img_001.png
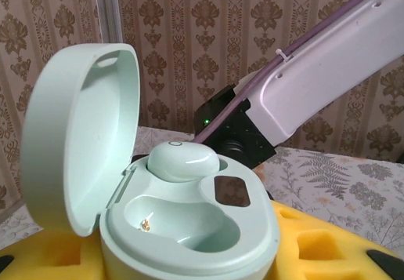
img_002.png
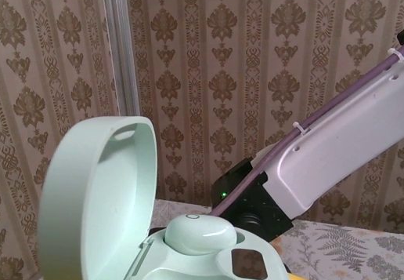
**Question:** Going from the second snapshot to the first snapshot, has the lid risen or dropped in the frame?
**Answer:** Risen.

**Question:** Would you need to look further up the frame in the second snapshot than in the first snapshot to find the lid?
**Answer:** No.

